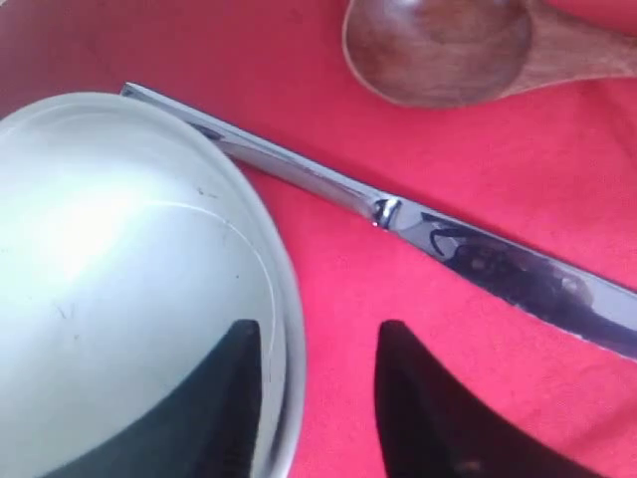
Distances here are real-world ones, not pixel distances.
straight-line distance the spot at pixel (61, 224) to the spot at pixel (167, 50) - 7 cm.
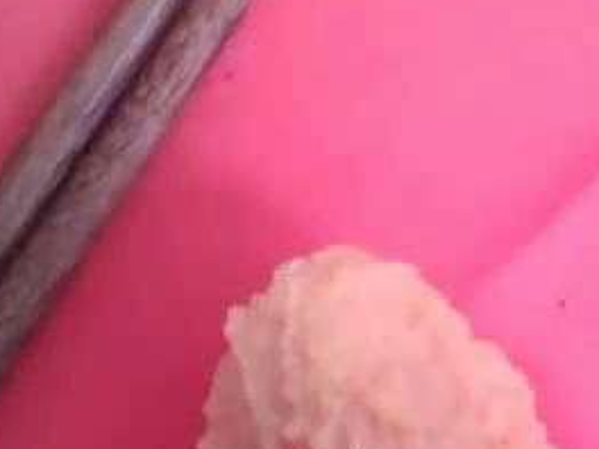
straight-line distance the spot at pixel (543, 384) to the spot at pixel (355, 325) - 3 cm.
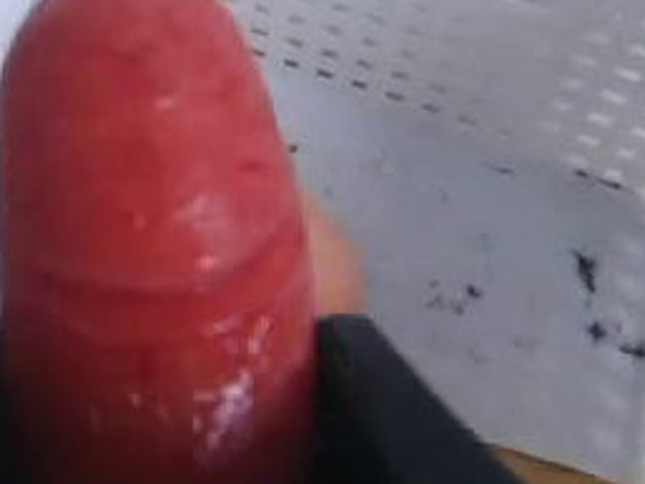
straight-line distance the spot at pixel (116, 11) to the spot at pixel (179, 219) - 2 cm.
